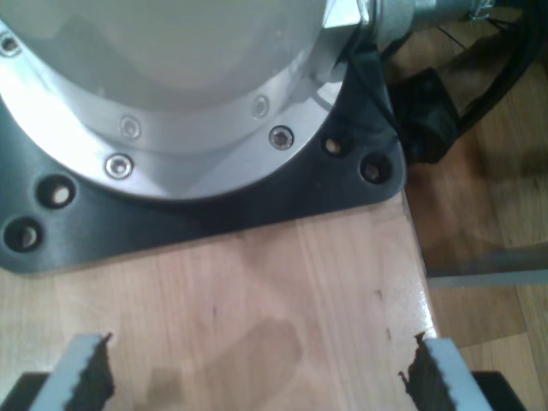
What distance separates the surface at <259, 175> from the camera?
6.9 in, roughly.
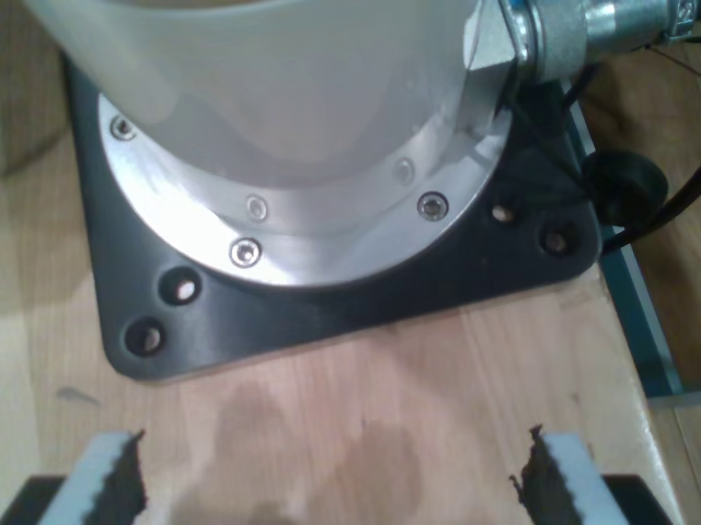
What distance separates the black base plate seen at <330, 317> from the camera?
7.6 in, roughly.
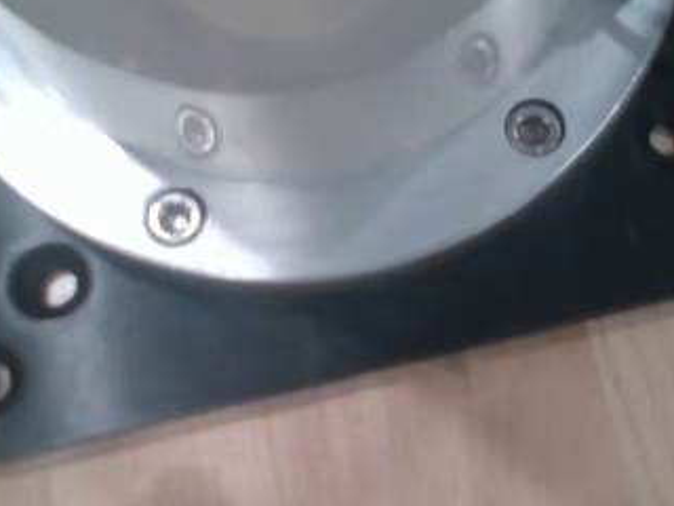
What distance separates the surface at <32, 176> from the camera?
7.5 in, roughly.
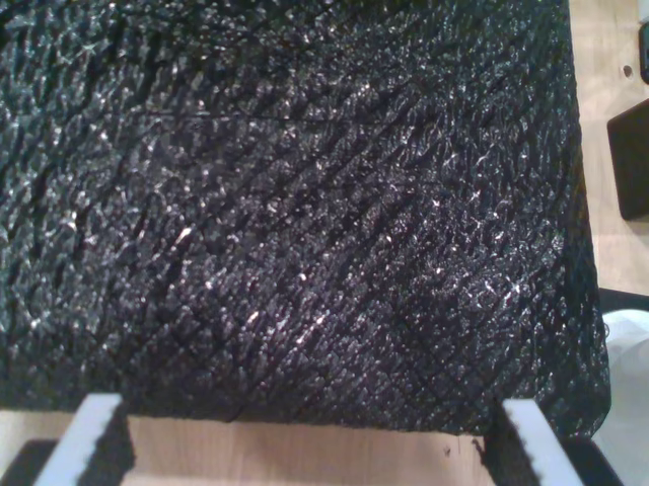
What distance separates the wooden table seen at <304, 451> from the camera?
11.7 in, roughly.
